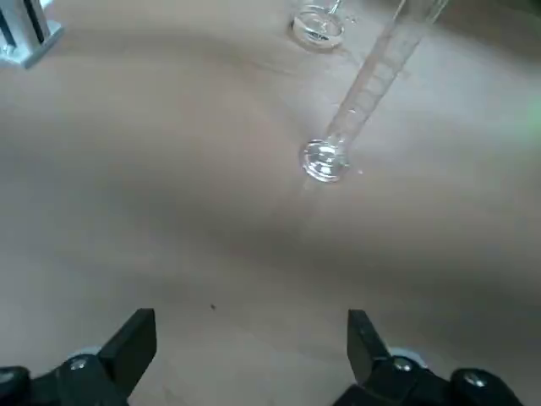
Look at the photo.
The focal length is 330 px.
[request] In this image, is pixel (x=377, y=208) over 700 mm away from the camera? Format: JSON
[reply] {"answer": false}
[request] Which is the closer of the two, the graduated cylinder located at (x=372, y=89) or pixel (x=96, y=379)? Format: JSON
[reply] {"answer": "pixel (x=96, y=379)"}
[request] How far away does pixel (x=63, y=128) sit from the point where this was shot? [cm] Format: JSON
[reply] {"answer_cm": 32.7}
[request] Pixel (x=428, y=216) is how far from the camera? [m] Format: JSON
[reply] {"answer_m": 0.389}
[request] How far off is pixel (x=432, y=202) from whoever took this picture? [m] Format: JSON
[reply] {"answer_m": 0.402}
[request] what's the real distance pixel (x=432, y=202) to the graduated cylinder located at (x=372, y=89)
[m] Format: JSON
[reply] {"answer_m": 0.178}
